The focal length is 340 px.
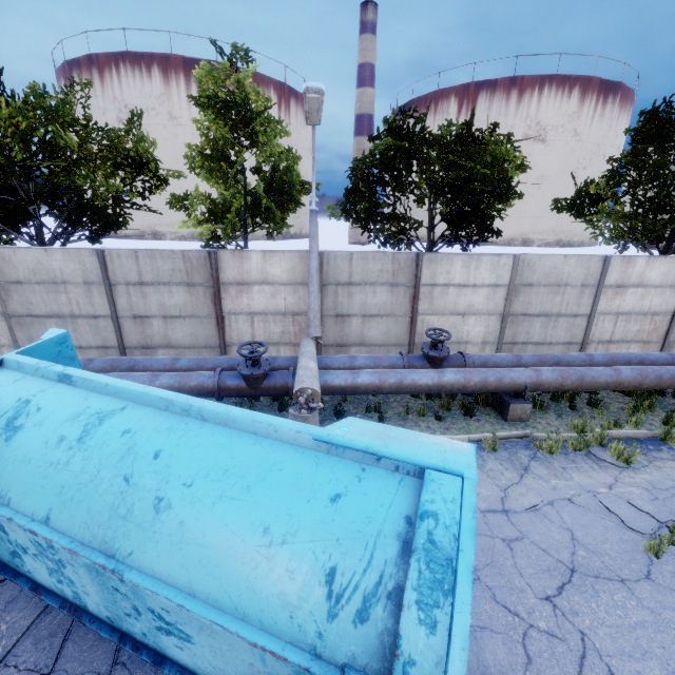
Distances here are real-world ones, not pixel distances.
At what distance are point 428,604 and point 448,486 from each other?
0.72m

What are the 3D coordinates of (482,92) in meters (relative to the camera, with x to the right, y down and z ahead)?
(28.33, -47.91, 65.94)

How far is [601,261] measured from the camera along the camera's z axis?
10.2 metres

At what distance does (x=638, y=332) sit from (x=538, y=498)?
29.1 ft

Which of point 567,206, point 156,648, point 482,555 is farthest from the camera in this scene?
point 567,206

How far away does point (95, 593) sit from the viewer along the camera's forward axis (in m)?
3.16

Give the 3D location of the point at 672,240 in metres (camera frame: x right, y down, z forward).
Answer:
(13.11, -3.78, 13.21)

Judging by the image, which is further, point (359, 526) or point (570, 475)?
point (570, 475)

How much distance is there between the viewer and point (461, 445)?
275 centimetres

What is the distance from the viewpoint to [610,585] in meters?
4.54

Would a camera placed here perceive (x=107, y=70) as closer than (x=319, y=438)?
No

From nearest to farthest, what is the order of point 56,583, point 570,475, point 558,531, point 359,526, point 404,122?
point 359,526 < point 56,583 < point 558,531 < point 570,475 < point 404,122

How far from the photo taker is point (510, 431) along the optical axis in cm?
786

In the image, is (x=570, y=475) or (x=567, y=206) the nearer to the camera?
(x=570, y=475)

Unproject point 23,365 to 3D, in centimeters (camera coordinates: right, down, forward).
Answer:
(-390, 35, 420)

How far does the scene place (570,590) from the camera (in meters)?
4.48

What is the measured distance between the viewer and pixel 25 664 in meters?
3.59

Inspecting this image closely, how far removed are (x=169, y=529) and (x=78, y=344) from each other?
9.65 m

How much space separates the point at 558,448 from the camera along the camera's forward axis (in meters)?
7.16

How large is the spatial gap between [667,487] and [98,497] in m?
8.95

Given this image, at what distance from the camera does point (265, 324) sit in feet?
33.1

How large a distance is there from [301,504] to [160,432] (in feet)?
5.15

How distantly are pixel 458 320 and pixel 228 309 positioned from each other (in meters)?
6.98
